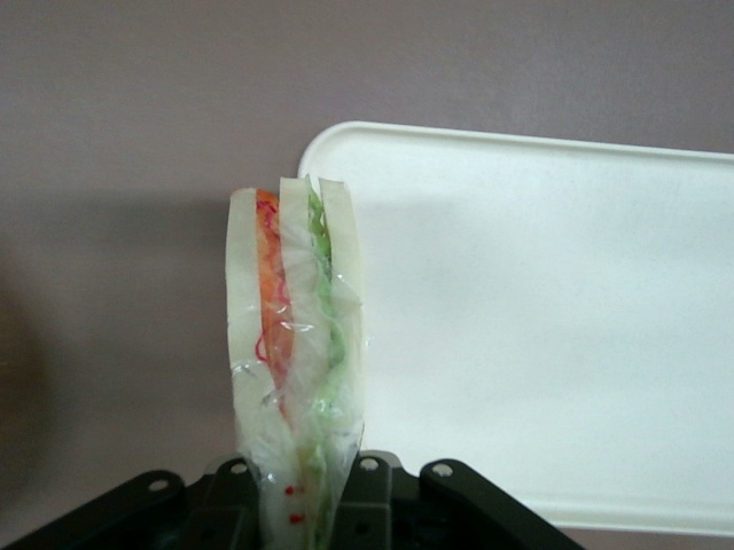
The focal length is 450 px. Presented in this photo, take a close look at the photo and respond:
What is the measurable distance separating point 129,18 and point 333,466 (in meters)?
0.275

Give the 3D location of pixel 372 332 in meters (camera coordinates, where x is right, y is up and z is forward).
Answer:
(0.001, -0.035, 0.300)

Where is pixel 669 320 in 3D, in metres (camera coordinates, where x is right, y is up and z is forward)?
(0.205, -0.027, 0.303)

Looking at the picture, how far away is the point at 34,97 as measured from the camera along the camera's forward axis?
10.44 inches

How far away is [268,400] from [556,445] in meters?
0.263

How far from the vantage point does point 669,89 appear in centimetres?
27.0

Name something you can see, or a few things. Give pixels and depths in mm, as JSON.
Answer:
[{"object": "brown tablecloth", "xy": [139, 173], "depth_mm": 276}, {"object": "sandwich", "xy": [296, 378], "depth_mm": 142}, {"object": "tray", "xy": [551, 321], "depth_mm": 302}]

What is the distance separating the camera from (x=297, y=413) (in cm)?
13.6

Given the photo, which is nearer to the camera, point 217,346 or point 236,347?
point 236,347

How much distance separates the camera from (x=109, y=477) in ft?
1.073

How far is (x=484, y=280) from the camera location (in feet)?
0.964

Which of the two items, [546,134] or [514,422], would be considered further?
[514,422]

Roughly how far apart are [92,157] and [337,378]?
23.3 cm

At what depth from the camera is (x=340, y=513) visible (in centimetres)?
8.8

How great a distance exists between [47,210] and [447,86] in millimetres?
262

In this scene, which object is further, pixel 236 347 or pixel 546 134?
pixel 546 134

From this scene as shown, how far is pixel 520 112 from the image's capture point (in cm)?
27.2

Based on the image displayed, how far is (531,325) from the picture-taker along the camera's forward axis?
11.89 inches
